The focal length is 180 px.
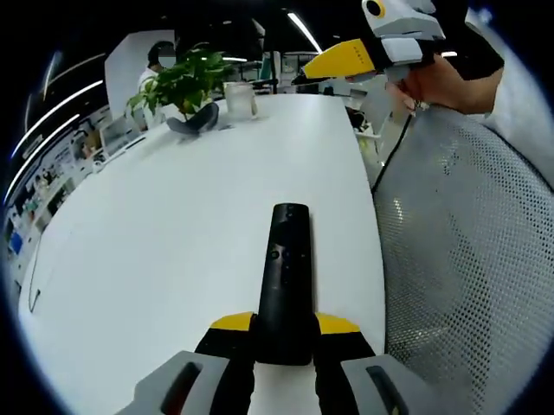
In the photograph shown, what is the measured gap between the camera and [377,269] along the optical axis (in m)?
0.149

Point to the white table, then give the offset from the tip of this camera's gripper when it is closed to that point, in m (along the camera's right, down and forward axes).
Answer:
(156, 233), offset (-0.166, -0.035, 0.068)

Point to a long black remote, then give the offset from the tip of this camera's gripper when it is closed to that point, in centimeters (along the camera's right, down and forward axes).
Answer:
(286,277), offset (0.2, -1.3, -0.5)

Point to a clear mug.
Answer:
(241,99)

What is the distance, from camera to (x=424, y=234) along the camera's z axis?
13.4 centimetres

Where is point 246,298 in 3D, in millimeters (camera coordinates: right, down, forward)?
(-33, 63, 140)

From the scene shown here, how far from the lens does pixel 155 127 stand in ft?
2.586

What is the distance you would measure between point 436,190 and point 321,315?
15.3 centimetres

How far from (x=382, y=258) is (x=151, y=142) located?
0.803 m

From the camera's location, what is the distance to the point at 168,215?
0.707 feet

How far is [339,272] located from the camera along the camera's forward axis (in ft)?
0.503

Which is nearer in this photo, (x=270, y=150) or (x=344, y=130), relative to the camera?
(x=270, y=150)

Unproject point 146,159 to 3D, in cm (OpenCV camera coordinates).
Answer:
(-40.4, -18.1, 39.1)

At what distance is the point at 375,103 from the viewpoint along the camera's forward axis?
3.198 ft

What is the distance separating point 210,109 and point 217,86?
9.9 centimetres

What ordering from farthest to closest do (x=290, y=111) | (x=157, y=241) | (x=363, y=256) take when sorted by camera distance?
(x=290, y=111), (x=157, y=241), (x=363, y=256)

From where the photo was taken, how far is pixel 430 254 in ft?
0.398

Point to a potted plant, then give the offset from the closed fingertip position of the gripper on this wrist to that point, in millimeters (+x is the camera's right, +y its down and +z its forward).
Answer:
[181, 83], offset (-321, -476, 244)

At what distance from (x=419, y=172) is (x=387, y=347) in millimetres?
174

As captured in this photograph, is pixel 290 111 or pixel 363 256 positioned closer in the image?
pixel 363 256

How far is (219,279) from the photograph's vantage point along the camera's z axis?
15.2 centimetres
